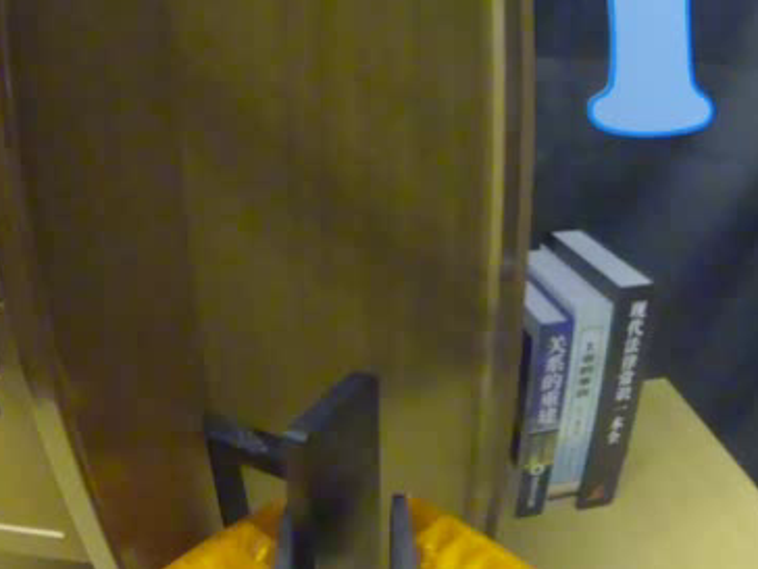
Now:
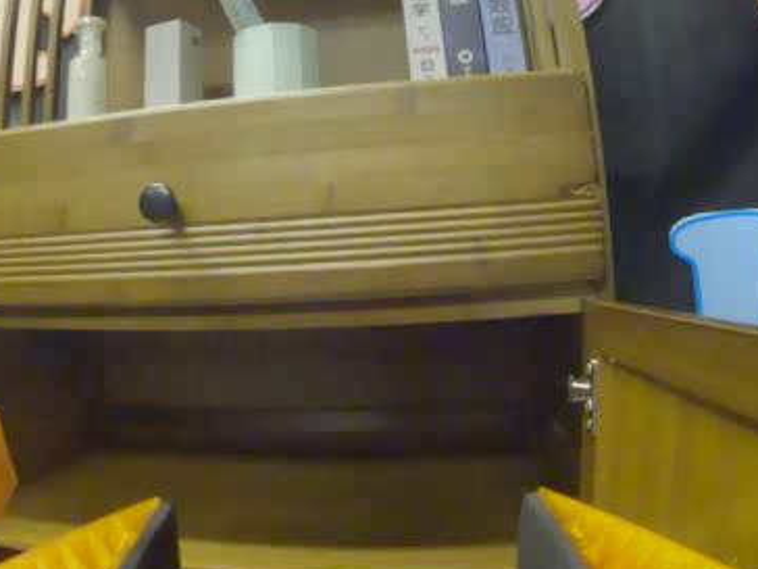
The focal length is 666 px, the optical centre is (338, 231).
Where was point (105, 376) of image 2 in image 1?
out of view
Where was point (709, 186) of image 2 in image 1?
out of view
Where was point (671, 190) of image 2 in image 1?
out of view
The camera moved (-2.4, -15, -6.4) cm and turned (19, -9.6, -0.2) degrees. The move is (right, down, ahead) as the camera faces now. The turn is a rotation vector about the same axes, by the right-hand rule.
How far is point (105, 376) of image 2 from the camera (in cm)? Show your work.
Same point in image 1: out of view, so can't triangulate
Estimated depth ≈ 75.1 cm
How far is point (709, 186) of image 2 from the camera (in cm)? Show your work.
Same point in image 1: out of view, so can't triangulate
Estimated depth ≈ 74.5 cm
